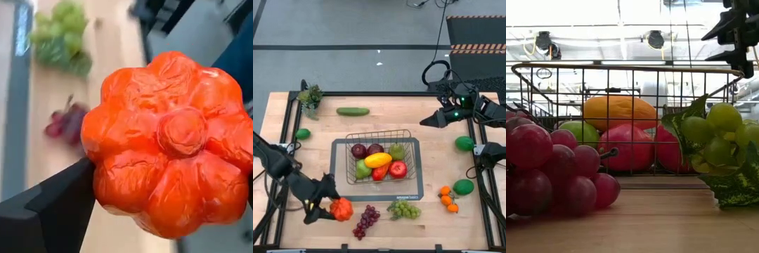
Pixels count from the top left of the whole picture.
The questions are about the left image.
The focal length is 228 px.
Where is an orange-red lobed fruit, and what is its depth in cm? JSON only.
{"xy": [172, 140], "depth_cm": 8.1}
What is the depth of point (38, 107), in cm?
29.7
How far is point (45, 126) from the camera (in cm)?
29.1
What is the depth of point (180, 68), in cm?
9.8
